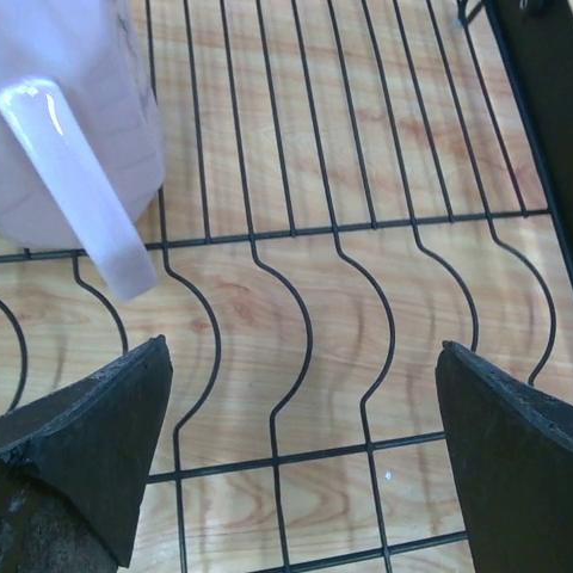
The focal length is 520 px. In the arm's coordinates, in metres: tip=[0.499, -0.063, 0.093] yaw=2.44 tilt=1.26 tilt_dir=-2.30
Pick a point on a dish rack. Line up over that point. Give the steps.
Dish rack: at (375, 152)
Going straight down, the gripper lands at: (287, 396)
Offset right in the picture ≈ 0.042 m
Offset up in the picture ≈ 0.124 m
Picture right, in the arm's axes = (cos(yaw), sin(yaw)) = (cos(2.44), sin(2.44)) = (-0.764, 0.645)
Picture up, in the arm's axes = (-sin(yaw), cos(yaw)) = (-0.645, -0.764)
Move = offset right · picture right + offset up · picture up = 0.042 · (-0.764, 0.645) + 0.124 · (-0.645, -0.764) = (-0.112, -0.068) m
Target = tip + move = (0.499, -0.063) + (-0.112, -0.068) = (0.387, -0.131) m
Length of the move = √((-0.112)² + (-0.068)²) = 0.131 m
Lined up to begin with (within 0.02 m)? 0.131 ≥ 0.02, so no
